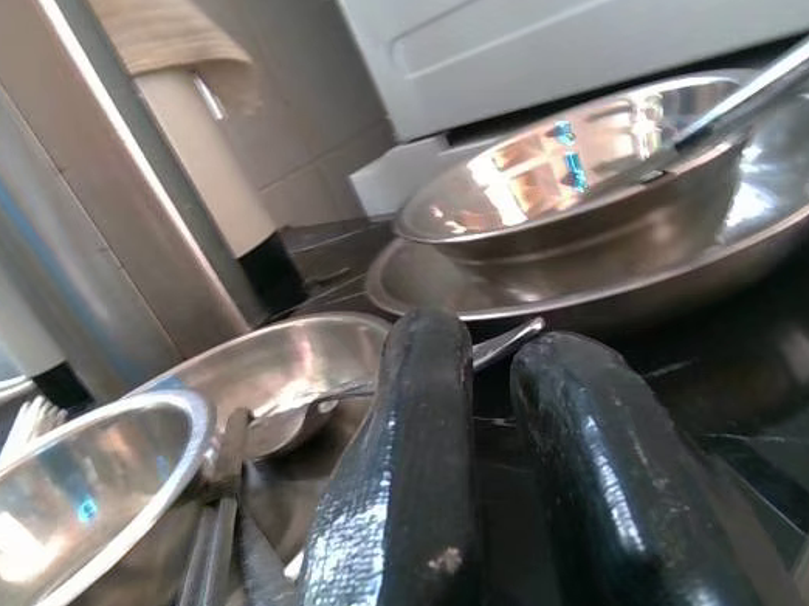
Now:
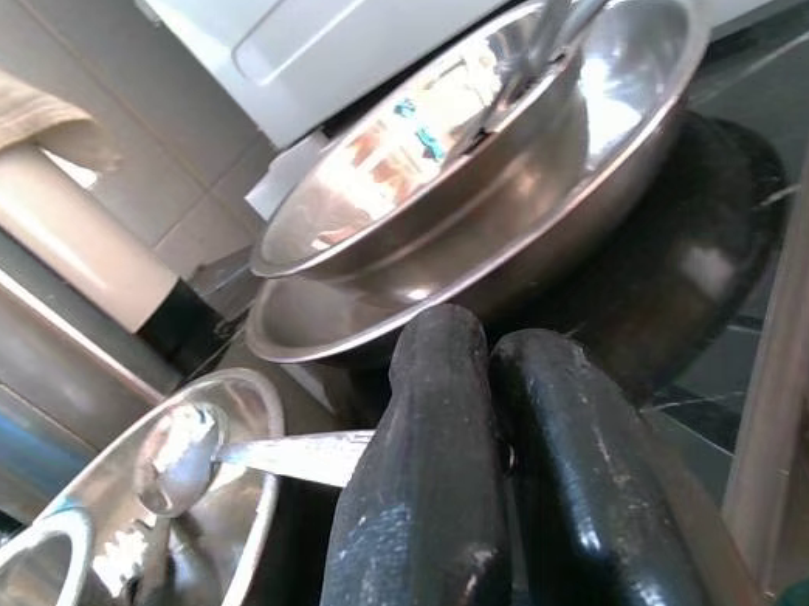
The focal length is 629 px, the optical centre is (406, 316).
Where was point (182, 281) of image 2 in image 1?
[278, 231]
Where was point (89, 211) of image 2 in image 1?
[218, 142]
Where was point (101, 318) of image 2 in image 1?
[216, 237]
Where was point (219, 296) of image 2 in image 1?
[305, 257]
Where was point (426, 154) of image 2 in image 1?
[566, 180]
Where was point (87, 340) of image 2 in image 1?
[203, 254]
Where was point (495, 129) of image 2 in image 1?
[672, 172]
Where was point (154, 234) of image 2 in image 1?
[260, 182]
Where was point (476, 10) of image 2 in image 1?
[642, 67]
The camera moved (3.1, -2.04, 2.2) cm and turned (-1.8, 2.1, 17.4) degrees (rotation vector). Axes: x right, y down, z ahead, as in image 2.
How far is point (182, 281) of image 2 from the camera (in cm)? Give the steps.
Match in image 1: (278, 231)
Lens distortion: small
With the camera's turn undone = (278, 231) rotated by (1.8, -2.1, -17.4) degrees = (231, 257)
Parallax in x = 231 - 182 = 49 px
Pixels from centre = 231 - 406 = -175 px
Depth = (focal length * move right - pixels from centre * move ahead) / parallax = (629 * 3.1 - (-175) * 2.2) / 49 = (1949.9 - (-385)) / 49 = 2334.9 / 49 = 47.7 cm
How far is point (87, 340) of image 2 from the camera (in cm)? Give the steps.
Match in image 1: (203, 254)
Lens distortion: small
With the camera's turn undone = (203, 254) rotated by (1.8, -2.1, -17.4) degrees = (165, 301)
Parallax in x = 165 - 87 = 78 px
Pixels from centre = 165 - 406 = -241 px
Depth = (focal length * move right - pixels from centre * move ahead) / parallax = (629 * 3.1 - (-241) * 2.2) / 78 = (1949.9 - (-530.2)) / 78 = 2480.1 / 78 = 31.8 cm
